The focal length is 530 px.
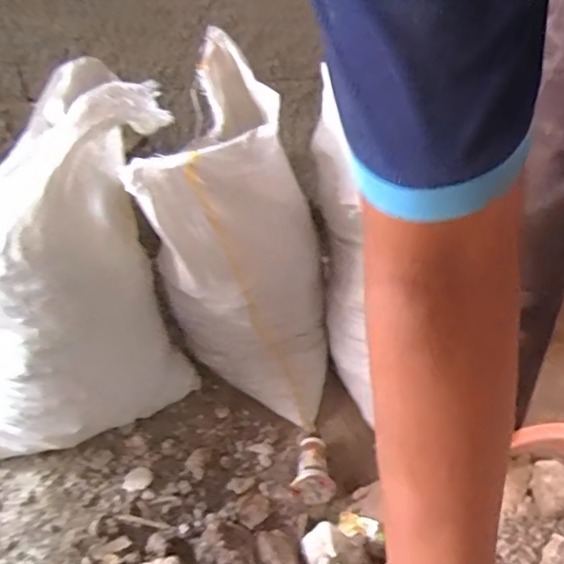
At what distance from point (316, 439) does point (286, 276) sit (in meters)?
0.291

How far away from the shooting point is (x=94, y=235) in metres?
0.691

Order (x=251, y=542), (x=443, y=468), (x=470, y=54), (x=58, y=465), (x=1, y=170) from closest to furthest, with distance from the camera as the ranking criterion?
(x=470, y=54) < (x=443, y=468) < (x=1, y=170) < (x=251, y=542) < (x=58, y=465)

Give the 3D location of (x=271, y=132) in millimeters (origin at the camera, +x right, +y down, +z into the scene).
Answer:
(-13, -196, 685)

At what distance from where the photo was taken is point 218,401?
949mm

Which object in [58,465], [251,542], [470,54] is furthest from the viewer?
[58,465]

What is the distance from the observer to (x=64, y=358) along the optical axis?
0.715m

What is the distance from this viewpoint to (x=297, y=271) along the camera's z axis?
0.813 meters

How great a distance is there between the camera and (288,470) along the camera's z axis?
888 mm

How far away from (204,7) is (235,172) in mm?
521

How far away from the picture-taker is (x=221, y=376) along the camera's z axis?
0.962 metres

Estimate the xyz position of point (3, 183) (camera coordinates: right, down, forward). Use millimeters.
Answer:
(-348, -123, 660)

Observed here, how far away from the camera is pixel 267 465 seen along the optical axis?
2.924 ft

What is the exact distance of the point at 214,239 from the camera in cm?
69.8

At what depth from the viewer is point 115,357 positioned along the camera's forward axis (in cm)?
78.1

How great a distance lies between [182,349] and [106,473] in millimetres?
243

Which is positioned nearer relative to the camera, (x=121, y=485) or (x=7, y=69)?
(x=121, y=485)

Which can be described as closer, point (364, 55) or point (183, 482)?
point (364, 55)

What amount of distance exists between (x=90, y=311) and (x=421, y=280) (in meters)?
0.562

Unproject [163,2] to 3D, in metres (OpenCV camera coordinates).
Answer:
(-0.226, -0.533, 0.989)

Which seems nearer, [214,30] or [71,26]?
[214,30]

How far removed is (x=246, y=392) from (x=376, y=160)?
784 millimetres

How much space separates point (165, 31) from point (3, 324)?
65.9 centimetres
